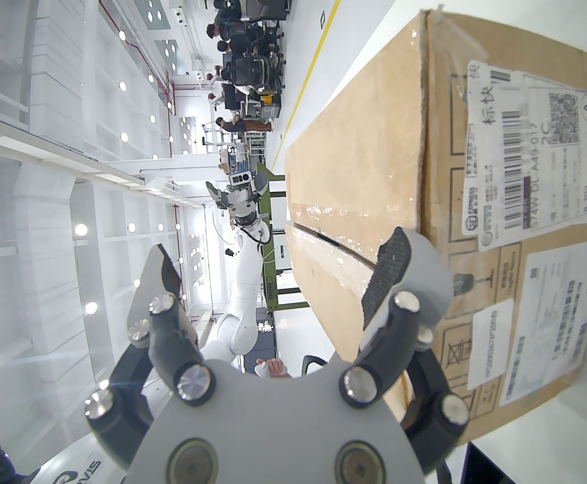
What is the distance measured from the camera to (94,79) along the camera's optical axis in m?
3.855

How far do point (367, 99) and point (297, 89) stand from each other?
10.997 feet

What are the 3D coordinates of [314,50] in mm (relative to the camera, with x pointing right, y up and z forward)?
(291, 1915, 2213)

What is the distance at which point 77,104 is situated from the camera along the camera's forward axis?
11.905 ft

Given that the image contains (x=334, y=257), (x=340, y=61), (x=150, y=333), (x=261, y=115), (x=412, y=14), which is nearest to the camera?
(x=150, y=333)

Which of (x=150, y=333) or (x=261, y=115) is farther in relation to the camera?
(x=261, y=115)

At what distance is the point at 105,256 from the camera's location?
459.1 centimetres

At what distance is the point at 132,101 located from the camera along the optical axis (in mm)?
5128

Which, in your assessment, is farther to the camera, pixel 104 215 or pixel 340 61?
pixel 104 215

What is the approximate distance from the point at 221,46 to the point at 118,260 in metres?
4.962

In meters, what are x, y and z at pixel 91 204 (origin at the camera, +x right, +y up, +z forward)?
(-4.060, 0.547, 4.327)

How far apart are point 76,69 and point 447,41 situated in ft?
19.097

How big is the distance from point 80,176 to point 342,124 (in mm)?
5712

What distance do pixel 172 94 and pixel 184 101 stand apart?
0.508m

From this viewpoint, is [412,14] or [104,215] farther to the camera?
[104,215]

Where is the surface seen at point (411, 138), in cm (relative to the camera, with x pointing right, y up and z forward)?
(5.2, 3.8, 8.7)

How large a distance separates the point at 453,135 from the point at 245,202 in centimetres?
49.7

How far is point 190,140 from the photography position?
252.54 inches

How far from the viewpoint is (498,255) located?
9.0 cm

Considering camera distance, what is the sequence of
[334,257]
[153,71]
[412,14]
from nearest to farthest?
1. [334,257]
2. [412,14]
3. [153,71]

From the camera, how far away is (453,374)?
0.099 metres

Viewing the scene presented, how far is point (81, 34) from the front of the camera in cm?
344.3

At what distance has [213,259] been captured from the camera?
6.731 m
